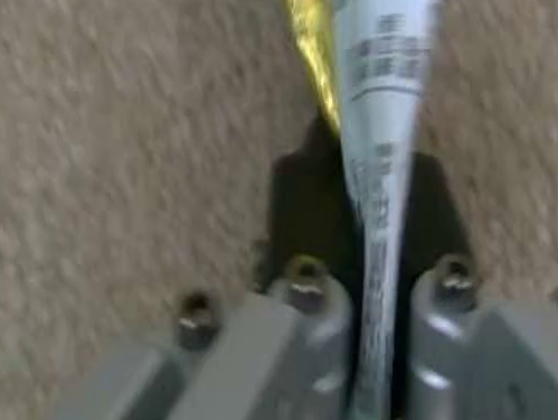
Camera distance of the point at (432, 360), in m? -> 0.089m
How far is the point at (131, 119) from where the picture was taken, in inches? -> 4.9in
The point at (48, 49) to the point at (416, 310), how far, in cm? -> 9.1cm
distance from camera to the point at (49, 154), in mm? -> 124mm
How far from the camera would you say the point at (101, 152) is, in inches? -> 4.9in
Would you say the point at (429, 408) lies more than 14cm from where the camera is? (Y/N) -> N
